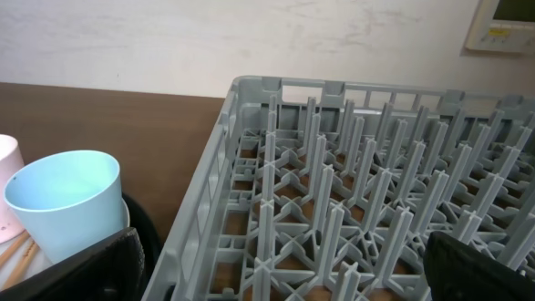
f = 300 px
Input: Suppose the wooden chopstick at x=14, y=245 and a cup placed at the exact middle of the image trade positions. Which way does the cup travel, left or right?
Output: left
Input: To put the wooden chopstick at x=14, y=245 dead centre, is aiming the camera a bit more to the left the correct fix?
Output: yes
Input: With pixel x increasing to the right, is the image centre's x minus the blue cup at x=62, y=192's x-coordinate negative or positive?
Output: positive
